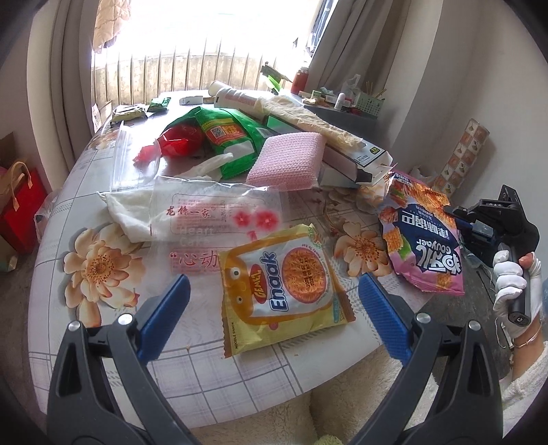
**Question:** What distance is there between point (301, 202) and point (351, 94)? Answer in inches.
**Answer:** 49.0 inches.

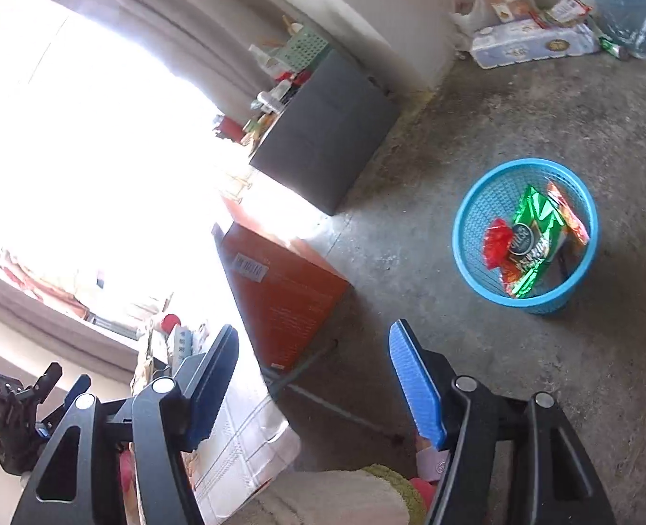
**Question:** What distance is there between point (97, 218) and point (320, 141)? Answer in inches.
**Answer:** 84.2 inches.

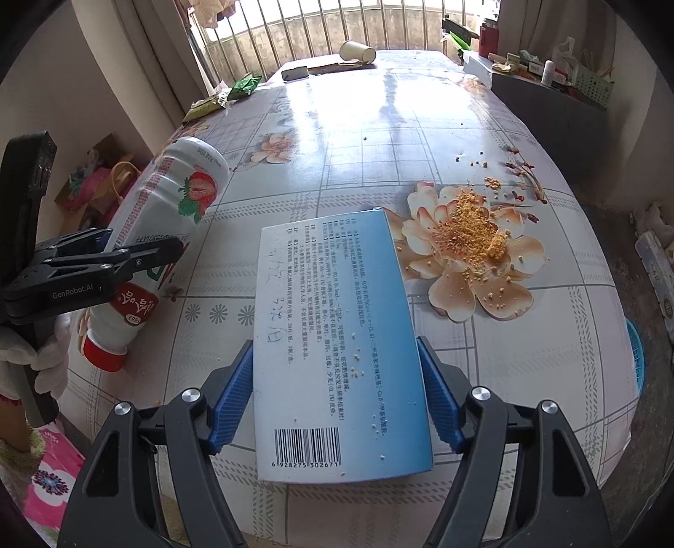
**Question:** What distance is there between point (268, 224) and point (149, 333)? Answer in inches.
**Answer:** 5.3 inches.

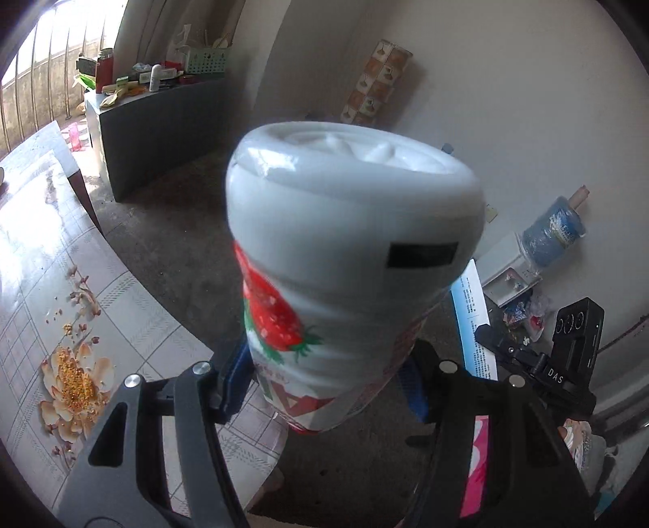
**Question:** What distance is there between point (203, 161) and point (362, 422)? Answer in inches.
**Answer:** 50.4 inches.

